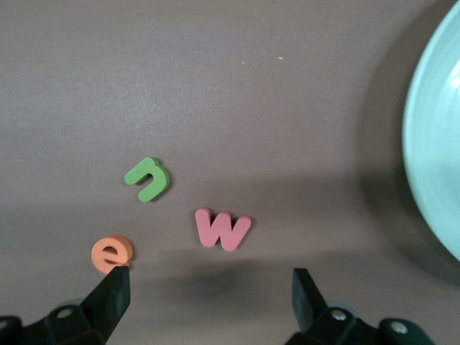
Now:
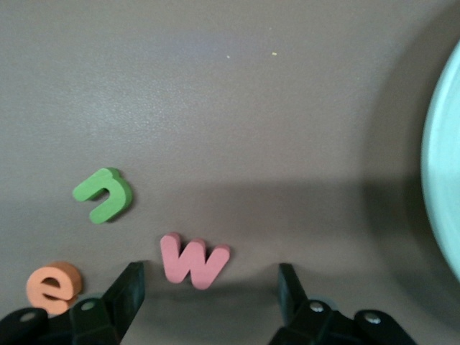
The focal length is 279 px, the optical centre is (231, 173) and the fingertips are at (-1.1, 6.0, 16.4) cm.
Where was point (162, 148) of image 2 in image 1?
[192, 139]
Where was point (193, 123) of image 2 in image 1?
[217, 118]
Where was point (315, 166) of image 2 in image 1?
[317, 150]
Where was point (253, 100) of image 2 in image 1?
[264, 97]
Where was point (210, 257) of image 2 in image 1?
[235, 225]
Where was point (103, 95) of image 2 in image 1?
[143, 98]
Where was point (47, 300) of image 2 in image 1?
[107, 264]
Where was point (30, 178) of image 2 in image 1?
[88, 168]
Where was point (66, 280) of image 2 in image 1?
[122, 248]
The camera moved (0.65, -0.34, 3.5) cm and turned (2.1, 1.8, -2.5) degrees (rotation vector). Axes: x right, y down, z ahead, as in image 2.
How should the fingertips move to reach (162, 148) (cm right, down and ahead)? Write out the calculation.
In image 1: (192, 139)
Lens distortion: small
With the camera's turn undone = (192, 139) rotated by (-2.1, -1.8, 2.5) degrees = (184, 147)
Disparity in x = 184 - 162 = 22 px
Pixels from centre = 184 - 231 = -47 px
Depth = (focal length * move right - pixels from centre * move ahead) / disparity = (279 * 0.65 - (-47) * 3.5) / 22 = (181.35 - (-164.5)) / 22 = 345.85 / 22 = 15.7 cm
Right of the camera = (x - centre x) * depth / focal length = (162 - 231) * 15.7 / 279 = -3.9 cm
Down from the camera = (y - centre y) * depth / focal length = (148 - 173) * 15.7 / 279 = -1.4 cm
From the fingertips = (right, down, depth) - fingertips = (-3.9, -1.4, 15.7) - (-1.1, 6.0, 16.4) = (-2.8, -7.4, -0.7) cm
Would the fingertips close on that exact spot? no
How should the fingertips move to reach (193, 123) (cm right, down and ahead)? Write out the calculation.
In image 1: (217, 118)
Lens distortion: small
With the camera's turn undone = (217, 118) rotated by (-2.1, -1.8, 2.5) degrees = (211, 128)
Disparity in x = 211 - 193 = 18 px
Pixels from centre = 211 - 231 = -20 px
Depth = (focal length * move right - pixels from centre * move ahead) / disparity = (279 * 0.65 - (-20) * 3.5) / 18 = (181.35 - (-70)) / 18 = 251.35 / 18 = 14.0 cm
Right of the camera = (x - centre x) * depth / focal length = (193 - 231) * 14.0 / 279 = -1.9 cm
Down from the camera = (y - centre y) * depth / focal length = (123 - 173) * 14.0 / 279 = -2.5 cm
From the fingertips = (right, down, depth) - fingertips = (-1.9, -2.5, 14.0) - (-1.1, 6.0, 16.4) = (-0.8, -8.5, -2.4) cm
Would the fingertips close on that exact spot? no
